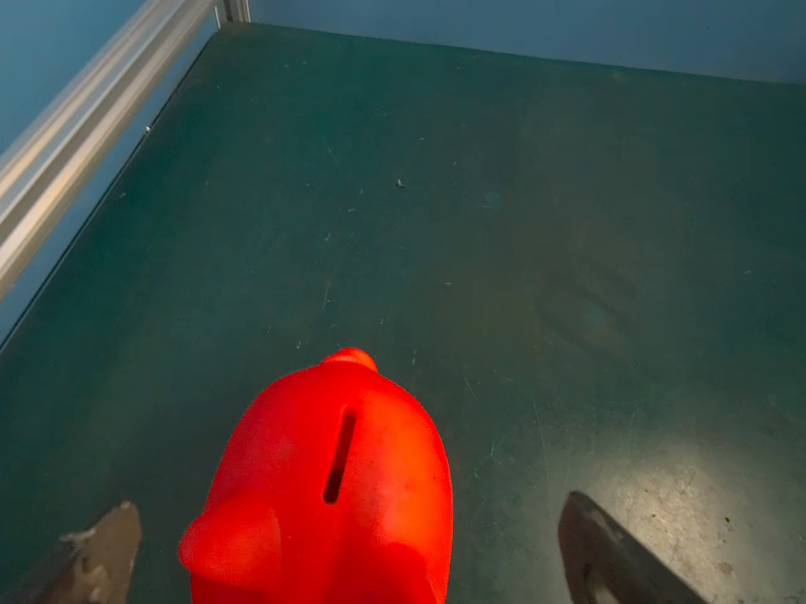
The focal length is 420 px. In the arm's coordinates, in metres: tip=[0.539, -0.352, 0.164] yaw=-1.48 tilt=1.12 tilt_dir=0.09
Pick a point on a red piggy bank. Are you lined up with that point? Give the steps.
Red piggy bank: at (337, 475)
Going straight down, the gripper lands at: (348, 514)
Offset right in the image ≈ -0.004 m
Offset up in the image ≈ 0.011 m
Image right, in the arm's axes = (cos(yaw), sin(yaw)) = (cos(-1.48), sin(-1.48)) = (0.091, -0.996)
Image up, in the arm's axes = (-sin(yaw), cos(yaw)) = (0.996, 0.091)
Move = offset right * image right + offset up * image up = -0.004 * (0.091, -0.996) + 0.011 * (0.996, 0.091) = (0.011, 0.005) m
Goal = tip + move = (0.539, -0.352) + (0.011, 0.005) = (0.550, -0.347) m
Distance to move = sqrt(0.011^2 + 0.005^2) = 0.012 m
Lined up (within 0.02 m)? 0.012 < 0.02, so yes
